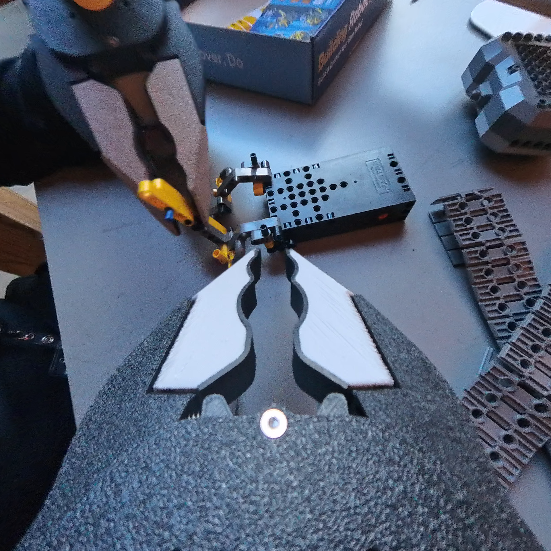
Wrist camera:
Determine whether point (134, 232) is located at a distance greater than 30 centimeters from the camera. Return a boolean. False
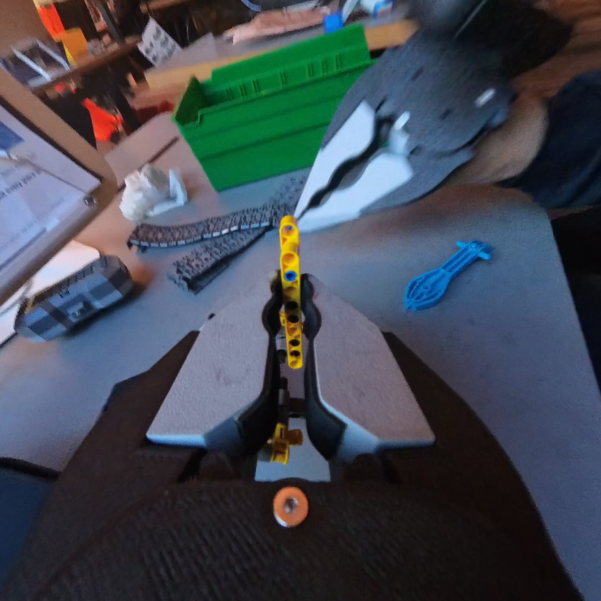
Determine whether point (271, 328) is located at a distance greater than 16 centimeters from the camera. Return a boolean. False
